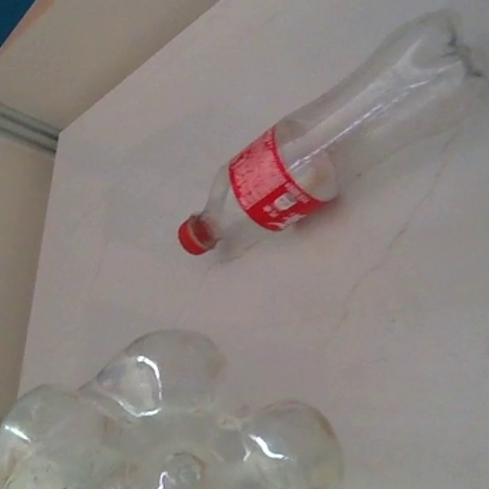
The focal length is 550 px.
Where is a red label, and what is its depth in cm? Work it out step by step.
Location: (269, 194)
Edge pixels: (245, 150), (294, 222)
Size in the image = √((294 - 245)² + (222 - 150)²) = 87 px
True size ≈ 5.8 cm
Depth = focal length · true size / size in the image = 550 · 5.8 / 87 = 36.7 cm
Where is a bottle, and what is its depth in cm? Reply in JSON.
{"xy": [416, 86], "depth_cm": 29.3}
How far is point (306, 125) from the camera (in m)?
0.34
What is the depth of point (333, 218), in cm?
38.0
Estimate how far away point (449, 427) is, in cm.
28.9
